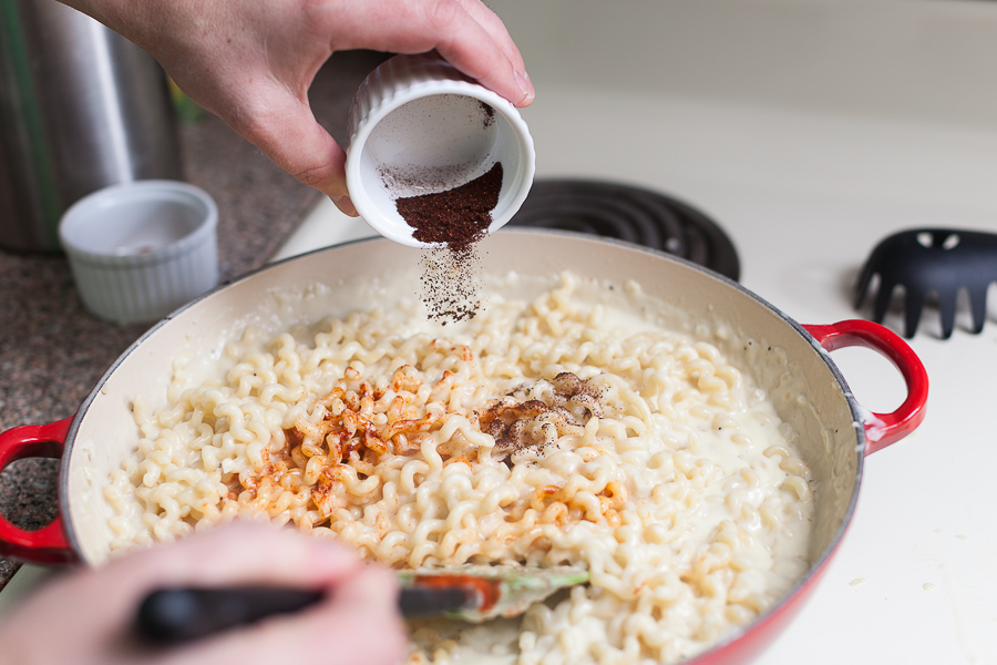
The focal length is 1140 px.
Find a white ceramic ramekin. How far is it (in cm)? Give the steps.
Location: (431, 141)
Edge pixels: (351, 141), (531, 141)
Size in the image = 531 − 351 = 180 px
Actual size ≈ 8.0 cm
Distance = focal length × actual size / size in the image = 1140 × 8.0 / 180 = 50.7 cm
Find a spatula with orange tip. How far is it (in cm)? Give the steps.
Location: (412, 599)
Edge pixels: (136, 619), (585, 582)
Size in the image = √((585 − 136)² + (619 − 582)²) = 451 px
Actual size ≈ 14.8 cm
Distance = focal length × actual size / size in the image = 1140 × 14.8 / 451 = 37.4 cm
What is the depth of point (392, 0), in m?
0.446
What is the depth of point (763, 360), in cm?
55.9
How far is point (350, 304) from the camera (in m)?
0.616
